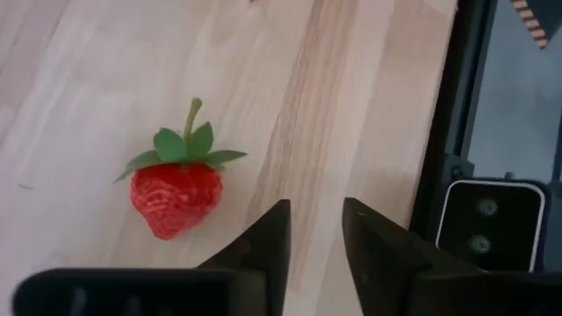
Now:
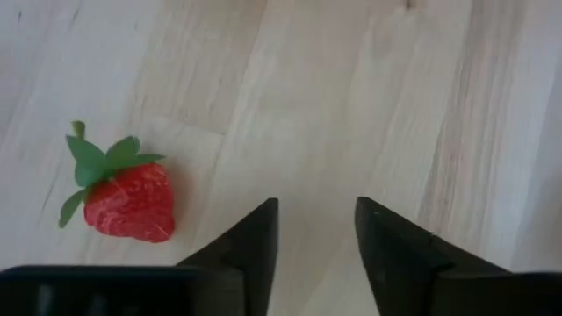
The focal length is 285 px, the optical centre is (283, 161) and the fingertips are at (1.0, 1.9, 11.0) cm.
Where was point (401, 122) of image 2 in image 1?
[237, 112]
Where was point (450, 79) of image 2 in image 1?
[287, 76]
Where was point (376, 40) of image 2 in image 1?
[216, 30]
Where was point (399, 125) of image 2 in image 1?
[235, 115]
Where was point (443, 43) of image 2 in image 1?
[282, 42]
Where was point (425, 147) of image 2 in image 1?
[260, 139]
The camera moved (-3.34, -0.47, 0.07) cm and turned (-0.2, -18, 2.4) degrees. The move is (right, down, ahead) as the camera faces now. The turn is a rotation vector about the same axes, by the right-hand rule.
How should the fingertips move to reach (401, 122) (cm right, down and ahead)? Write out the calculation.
Same point in image 1: (237, 112)
Lens distortion: small
Corrected for the turn = (237, 112) rotated by (0.2, 18, -2.4) degrees = (325, 111)
Parallax in x = 325 - 401 = -76 px
Pixels from centre = 325 - 283 = 42 px
Depth = (focal length * move right - pixels from centre * move ahead) / parallax = (285 * (-3.34) - 42 * 0.07) / (-76) = (-951.9 - 2.94) / (-76) = -954.84 / (-76) = 12.6 cm
Right of the camera = (x - centre x) * depth / focal length = (401 - 283) * 12.6 / 285 = 5.2 cm
Down from the camera = (y - centre y) * depth / focal length = (122 - 161) * 12.6 / 285 = -1.7 cm
Offset = (right, down, depth) - fingertips = (5.2, -1.7, 12.6) - (1.0, 1.9, 11.0) = (4.2, -3.6, 1.6) cm
Would closing now pinch that exact spot? no
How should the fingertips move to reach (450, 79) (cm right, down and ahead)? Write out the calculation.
Same point in image 1: (287, 76)
Lens distortion: small
Corrected for the turn = (287, 76) rotated by (0.2, 18, -2.4) degrees = (376, 68)
Parallax in x = 376 - 450 = -74 px
Pixels from centre = 376 - 283 = 93 px
Depth = (focal length * move right - pixels from centre * move ahead) / parallax = (285 * (-3.34) - 93 * 0.07) / (-74) = (-951.9 - 6.51) / (-74) = -958.41 / (-74) = 13.0 cm
Right of the camera = (x - centre x) * depth / focal length = (450 - 283) * 13.0 / 285 = 7.6 cm
Down from the camera = (y - centre y) * depth / focal length = (79 - 161) * 13.0 / 285 = -3.7 cm
Offset = (right, down, depth) - fingertips = (7.6, -3.7, 13.0) - (1.0, 1.9, 11.0) = (6.6, -5.6, 2.0) cm
Would closing now pinch that exact spot? no
